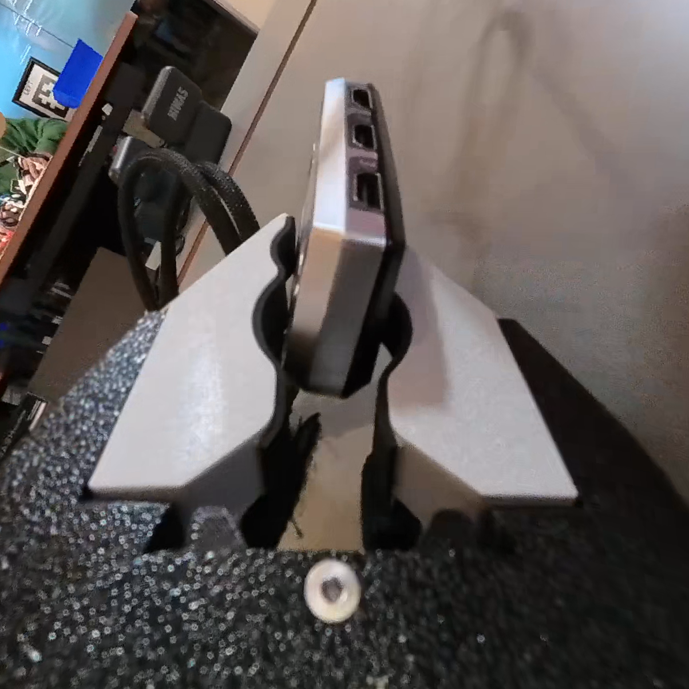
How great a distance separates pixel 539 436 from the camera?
0.07 meters

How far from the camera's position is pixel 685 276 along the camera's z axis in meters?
0.12

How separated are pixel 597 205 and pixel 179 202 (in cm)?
18.6

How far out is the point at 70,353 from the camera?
0.50 m

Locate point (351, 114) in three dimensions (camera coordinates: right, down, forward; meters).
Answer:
(0.002, -0.060, 0.110)

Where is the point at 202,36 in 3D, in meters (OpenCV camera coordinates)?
(-1.178, -2.555, 3.379)

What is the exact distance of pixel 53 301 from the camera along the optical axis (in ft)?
5.69

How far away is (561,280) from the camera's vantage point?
139mm

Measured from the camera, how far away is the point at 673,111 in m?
0.13

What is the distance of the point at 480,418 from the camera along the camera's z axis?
0.253 ft

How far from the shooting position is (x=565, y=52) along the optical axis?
0.16m

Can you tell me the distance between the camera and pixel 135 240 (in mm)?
210

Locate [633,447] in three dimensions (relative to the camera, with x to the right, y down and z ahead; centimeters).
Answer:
(4.3, 1.4, 7.5)

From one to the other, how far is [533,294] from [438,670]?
0.383 feet
